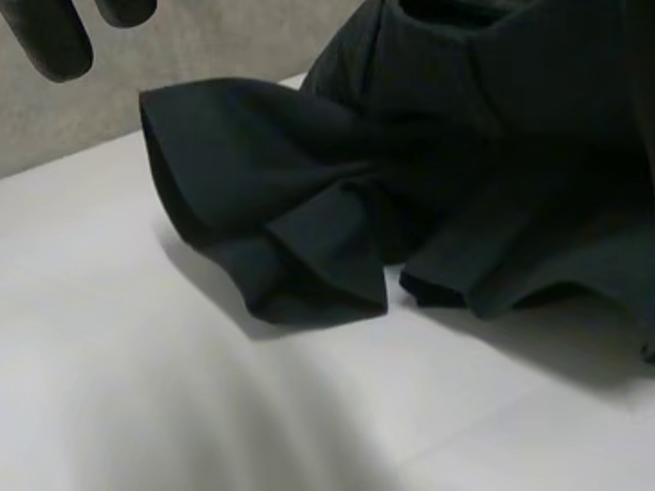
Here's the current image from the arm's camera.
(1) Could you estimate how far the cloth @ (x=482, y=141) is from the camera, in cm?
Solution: About 31.2 cm.
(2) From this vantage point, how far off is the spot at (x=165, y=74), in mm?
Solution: The spot at (x=165, y=74) sits about 699 mm away.
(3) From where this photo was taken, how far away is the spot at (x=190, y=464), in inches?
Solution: Estimated at 10.3 in.
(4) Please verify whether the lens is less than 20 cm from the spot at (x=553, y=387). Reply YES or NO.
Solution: NO
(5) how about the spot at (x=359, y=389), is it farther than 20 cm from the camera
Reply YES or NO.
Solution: YES
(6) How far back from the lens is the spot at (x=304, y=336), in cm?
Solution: That's 31.4 cm.
